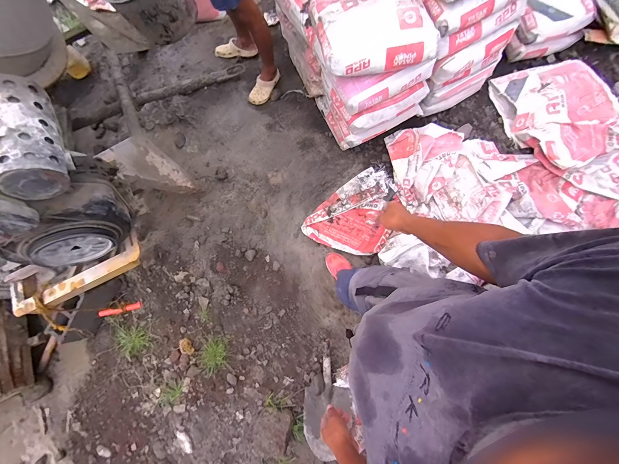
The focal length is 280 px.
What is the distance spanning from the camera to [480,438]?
0.174m

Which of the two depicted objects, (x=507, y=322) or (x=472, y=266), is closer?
(x=507, y=322)

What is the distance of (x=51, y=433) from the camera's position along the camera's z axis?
1259 mm

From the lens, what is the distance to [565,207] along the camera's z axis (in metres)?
1.083

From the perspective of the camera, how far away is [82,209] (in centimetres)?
67.7

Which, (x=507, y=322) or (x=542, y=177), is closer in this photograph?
(x=507, y=322)

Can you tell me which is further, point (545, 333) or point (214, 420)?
point (214, 420)

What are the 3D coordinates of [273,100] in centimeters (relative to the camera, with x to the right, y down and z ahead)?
(-19.3, -70.0, 148.0)

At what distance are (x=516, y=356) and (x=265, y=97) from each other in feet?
5.123

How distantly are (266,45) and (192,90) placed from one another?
447 millimetres

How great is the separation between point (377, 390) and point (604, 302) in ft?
0.767

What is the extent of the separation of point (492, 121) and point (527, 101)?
147 mm

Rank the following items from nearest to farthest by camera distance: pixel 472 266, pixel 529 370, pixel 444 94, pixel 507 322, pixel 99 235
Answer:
pixel 529 370 → pixel 507 322 → pixel 472 266 → pixel 99 235 → pixel 444 94

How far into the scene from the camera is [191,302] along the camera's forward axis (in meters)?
1.350

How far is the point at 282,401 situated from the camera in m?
1.210

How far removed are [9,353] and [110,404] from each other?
0.467 meters

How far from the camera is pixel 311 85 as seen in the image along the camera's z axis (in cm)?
139.2

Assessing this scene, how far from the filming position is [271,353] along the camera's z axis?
1.275m

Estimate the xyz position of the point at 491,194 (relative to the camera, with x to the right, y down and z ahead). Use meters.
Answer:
(0.796, -0.165, 1.214)

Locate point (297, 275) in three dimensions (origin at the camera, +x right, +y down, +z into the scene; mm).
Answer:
(-59, 213, 1346)

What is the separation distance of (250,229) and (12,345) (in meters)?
1.131

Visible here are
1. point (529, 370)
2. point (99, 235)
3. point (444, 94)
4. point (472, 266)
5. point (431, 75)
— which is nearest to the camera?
point (529, 370)

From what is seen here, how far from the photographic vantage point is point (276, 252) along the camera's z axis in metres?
1.376
